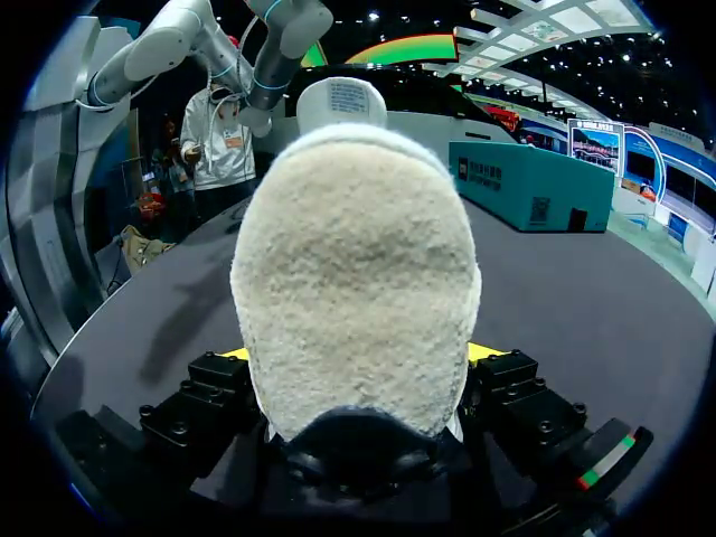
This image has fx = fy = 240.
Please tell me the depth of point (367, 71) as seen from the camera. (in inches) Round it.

78 in.

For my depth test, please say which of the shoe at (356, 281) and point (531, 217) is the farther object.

Point (531, 217).

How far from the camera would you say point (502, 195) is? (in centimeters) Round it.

36 cm.

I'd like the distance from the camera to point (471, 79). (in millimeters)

3376 mm.

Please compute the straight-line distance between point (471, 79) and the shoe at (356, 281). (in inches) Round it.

209 in.

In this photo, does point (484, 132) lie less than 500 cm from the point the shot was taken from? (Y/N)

Y.

